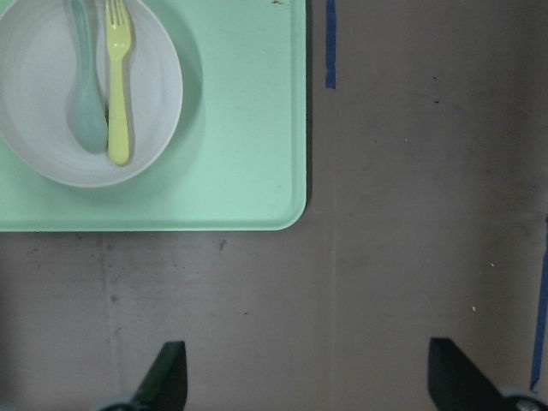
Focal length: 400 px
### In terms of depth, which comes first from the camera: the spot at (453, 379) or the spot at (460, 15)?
The spot at (453, 379)

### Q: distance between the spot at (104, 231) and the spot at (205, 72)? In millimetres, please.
200 mm

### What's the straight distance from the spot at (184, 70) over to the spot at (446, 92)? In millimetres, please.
265 mm

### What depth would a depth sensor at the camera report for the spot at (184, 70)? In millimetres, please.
401 mm

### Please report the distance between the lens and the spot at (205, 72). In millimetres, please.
401 mm

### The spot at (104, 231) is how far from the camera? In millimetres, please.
429 mm

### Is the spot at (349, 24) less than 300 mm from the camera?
No

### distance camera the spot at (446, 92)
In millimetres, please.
401 mm

